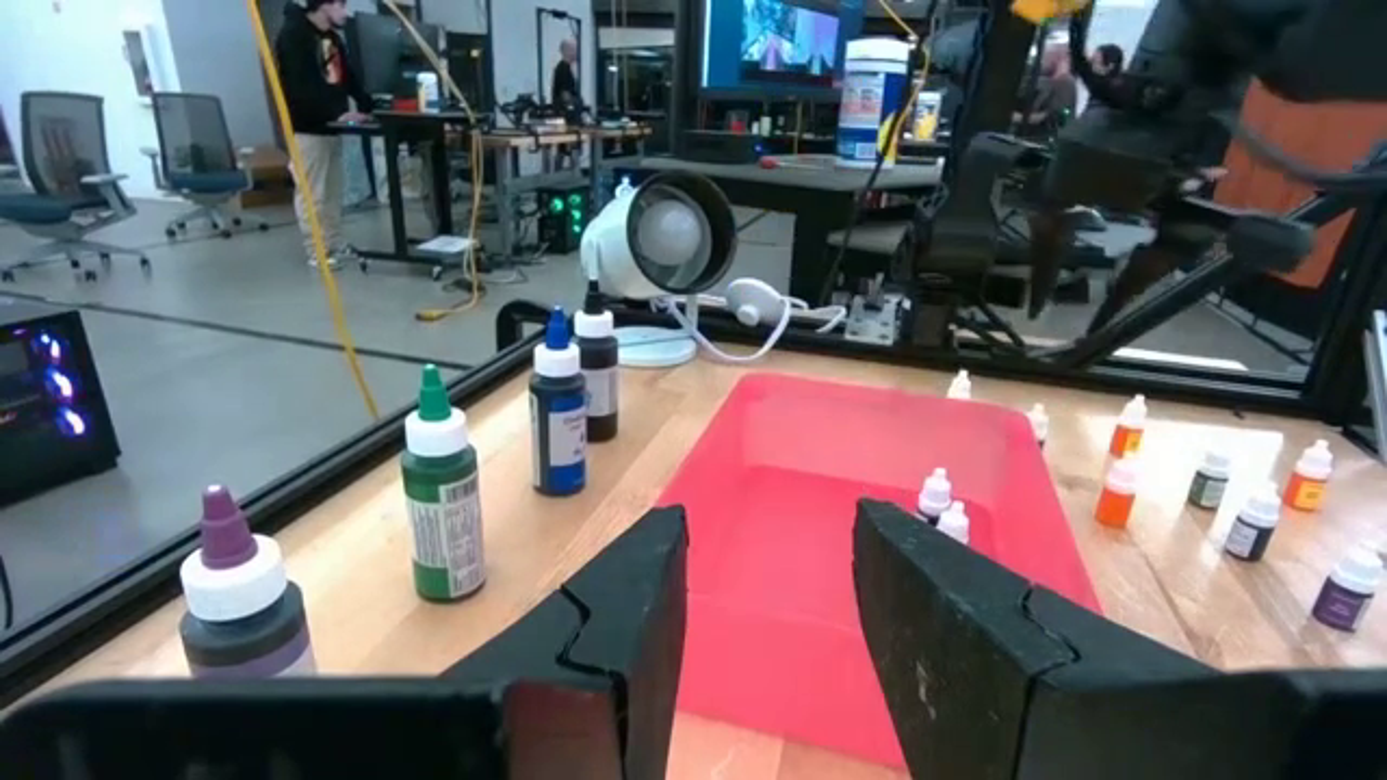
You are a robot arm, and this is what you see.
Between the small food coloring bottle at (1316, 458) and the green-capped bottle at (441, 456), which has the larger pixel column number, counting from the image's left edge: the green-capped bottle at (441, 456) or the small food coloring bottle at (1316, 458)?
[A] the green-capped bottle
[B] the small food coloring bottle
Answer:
B
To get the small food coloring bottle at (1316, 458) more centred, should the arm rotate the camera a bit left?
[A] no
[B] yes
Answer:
A
